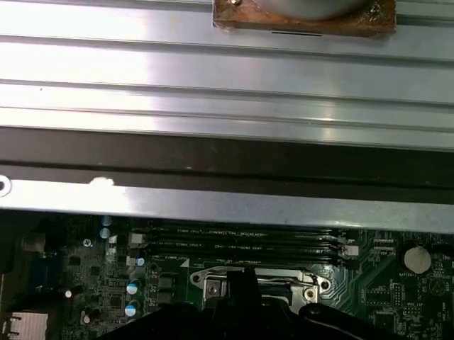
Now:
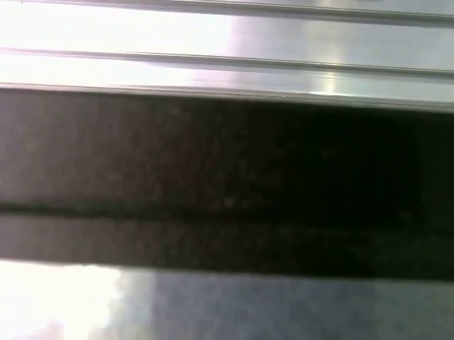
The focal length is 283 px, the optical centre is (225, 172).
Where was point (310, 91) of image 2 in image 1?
[331, 118]
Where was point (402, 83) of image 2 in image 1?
[405, 112]
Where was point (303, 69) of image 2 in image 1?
[326, 101]
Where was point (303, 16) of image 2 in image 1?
[324, 60]
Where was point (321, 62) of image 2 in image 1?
[340, 96]
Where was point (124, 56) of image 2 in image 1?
[182, 90]
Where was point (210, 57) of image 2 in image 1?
[251, 91]
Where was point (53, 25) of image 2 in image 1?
[125, 65]
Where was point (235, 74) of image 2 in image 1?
[271, 104]
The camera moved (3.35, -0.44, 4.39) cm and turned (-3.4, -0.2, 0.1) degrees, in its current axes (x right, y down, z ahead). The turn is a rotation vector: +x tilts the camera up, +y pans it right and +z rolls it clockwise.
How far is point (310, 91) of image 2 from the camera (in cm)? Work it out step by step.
Match in image 1: (331, 118)
Lens distortion: small
With the camera's turn undone = (331, 118) rotated by (3.4, 0.2, -0.1) degrees = (333, 100)
Shift in x = 333 - 310 = 23 px
Pixels from centre = 333 - 225 = 108 px
Depth = (focal length * move right - pixels from centre * move ahead) / shift = (283 * 3.35 - 108 * 4.39) / 23 = (948.05 - 474.12) / 23 = 473.93 / 23 = 20.6 cm
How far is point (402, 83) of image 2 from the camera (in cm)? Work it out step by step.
Match in image 1: (405, 112)
Lens distortion: small
With the camera's turn undone = (405, 112) rotated by (3.4, 0.2, -0.1) degrees = (409, 94)
Shift in y = 94 - 83 = 11 px
Pixels from centre = 94 - 172 = -78 px
Depth = (focal length * move down - pixels from centre * move ahead) / shift = (283 * (-0.44) - (-78) * 4.39) / 11 = (-124.52 - (-342.42)) / 11 = 217.9 / 11 = 19.8 cm
